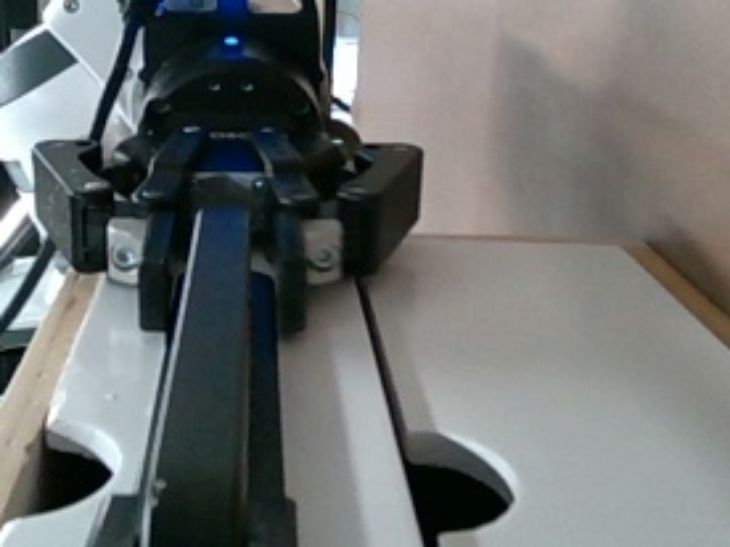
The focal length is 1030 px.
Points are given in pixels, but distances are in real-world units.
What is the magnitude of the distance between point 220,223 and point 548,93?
0.985 ft

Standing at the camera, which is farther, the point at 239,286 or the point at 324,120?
the point at 324,120

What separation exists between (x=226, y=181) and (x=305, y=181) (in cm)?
2.2

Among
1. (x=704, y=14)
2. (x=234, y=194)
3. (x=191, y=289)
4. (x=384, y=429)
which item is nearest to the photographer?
(x=191, y=289)

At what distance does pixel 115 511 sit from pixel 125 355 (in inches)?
4.02

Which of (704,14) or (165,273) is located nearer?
(165,273)

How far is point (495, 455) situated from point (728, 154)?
151 mm

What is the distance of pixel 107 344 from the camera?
25.5cm

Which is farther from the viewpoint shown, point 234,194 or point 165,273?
point 234,194

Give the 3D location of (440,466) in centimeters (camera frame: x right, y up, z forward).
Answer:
(1.6, -4.2, 23.5)

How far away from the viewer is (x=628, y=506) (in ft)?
0.69

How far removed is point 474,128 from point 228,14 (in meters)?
0.34

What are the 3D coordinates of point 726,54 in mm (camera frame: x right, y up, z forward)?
(112, 69, 326)

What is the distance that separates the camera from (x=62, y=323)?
0.28 meters

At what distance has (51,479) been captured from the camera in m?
0.22

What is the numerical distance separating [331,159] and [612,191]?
0.505ft

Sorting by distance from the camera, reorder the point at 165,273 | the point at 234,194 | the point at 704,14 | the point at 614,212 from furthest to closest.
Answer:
the point at 614,212 → the point at 704,14 → the point at 234,194 → the point at 165,273

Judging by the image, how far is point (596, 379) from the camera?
0.27 metres

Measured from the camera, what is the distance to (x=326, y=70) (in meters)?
0.36

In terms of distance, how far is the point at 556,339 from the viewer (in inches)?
11.45

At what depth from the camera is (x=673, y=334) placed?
0.982ft

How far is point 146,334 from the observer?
259 mm

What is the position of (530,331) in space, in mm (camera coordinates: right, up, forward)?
(45, -16, 294)
